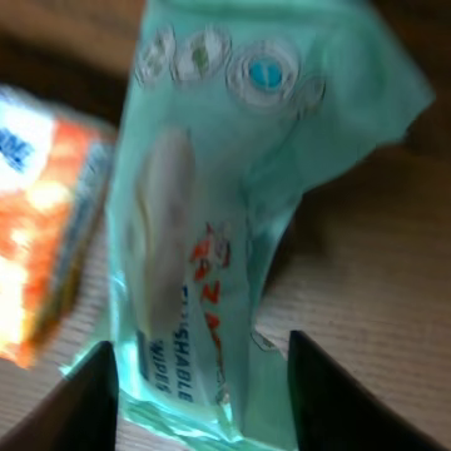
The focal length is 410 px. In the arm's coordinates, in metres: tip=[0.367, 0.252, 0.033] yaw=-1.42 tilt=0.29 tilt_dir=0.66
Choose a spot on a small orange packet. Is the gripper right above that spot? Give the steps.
Small orange packet: pixel (8, 158)
Going straight down, the gripper lands at: (190, 372)
Gap right in the image ~ -0.048 m
Gap up in the image ~ 0.049 m
Image right, in the arm's axes = (cos(yaw), sin(yaw)) = (cos(-1.42), sin(-1.42)) = (0.150, -0.989)
Image up, in the arm's axes = (-sin(yaw), cos(yaw)) = (0.989, 0.150)
Move = gap right * image right + gap up * image up = -0.048 * (0.150, -0.989) + 0.049 * (0.989, 0.150) = (0.041, 0.055) m
Goal = tip + move = (0.367, 0.252) + (0.041, 0.055) = (0.408, 0.307) m
Length of the move = sqrt(0.041**2 + 0.055**2) = 0.069 m
Lined up (within 0.02 m)? 0.069 >= 0.02, so no
